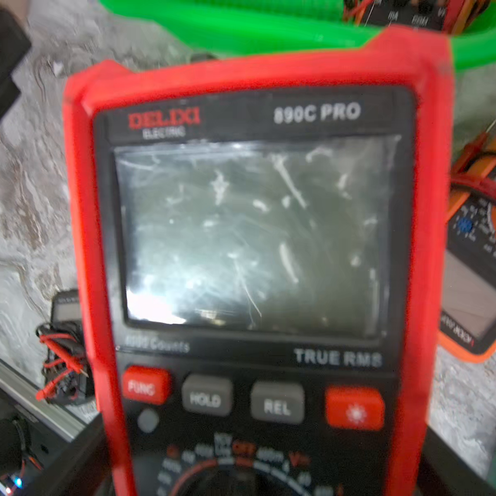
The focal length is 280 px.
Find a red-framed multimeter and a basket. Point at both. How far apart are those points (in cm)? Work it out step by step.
Red-framed multimeter: pixel (260, 180), depth ≈ 5.7 cm
Basket: pixel (221, 26), depth ≈ 20.4 cm
Offset across the image ≈ 14.0 cm
Depth offset = 20.4 - 5.7 = 14.7 cm
Distance = sqrt(offset across the image^2 + depth offset^2) = sqrt(14.0^2 + 14.7^2) = 20.3 cm
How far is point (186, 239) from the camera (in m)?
0.061
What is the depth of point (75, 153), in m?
0.062
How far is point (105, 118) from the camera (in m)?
0.060
